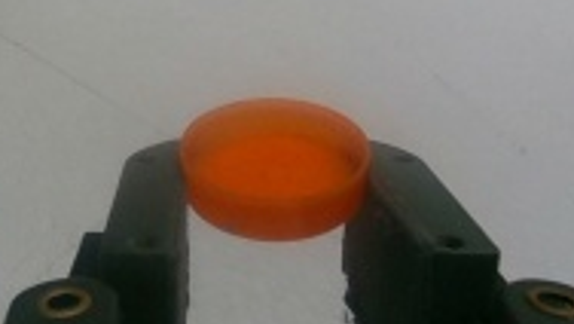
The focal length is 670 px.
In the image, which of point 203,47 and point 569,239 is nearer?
point 569,239

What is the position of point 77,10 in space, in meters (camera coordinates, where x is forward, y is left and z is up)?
(0.242, 0.079, 0.057)

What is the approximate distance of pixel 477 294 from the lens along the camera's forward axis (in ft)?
0.245

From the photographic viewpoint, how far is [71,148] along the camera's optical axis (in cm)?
19.5

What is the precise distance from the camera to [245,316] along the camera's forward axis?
165 mm

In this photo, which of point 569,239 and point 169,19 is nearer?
point 569,239

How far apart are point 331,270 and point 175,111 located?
2.89 inches

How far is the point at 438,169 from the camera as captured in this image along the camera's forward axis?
0.692 ft

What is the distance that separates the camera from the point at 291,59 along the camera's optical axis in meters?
0.239

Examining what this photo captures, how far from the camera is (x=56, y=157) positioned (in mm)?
191

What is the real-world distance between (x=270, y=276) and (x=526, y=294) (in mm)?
107

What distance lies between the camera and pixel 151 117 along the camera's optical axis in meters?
0.209

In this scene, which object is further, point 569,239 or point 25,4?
point 25,4

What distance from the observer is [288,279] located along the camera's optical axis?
0.175 meters

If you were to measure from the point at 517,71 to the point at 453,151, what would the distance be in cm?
5.5

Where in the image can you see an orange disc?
[273,166]

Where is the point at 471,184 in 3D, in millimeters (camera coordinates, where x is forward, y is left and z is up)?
(209, -55, -7)

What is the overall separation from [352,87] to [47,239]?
11.6cm
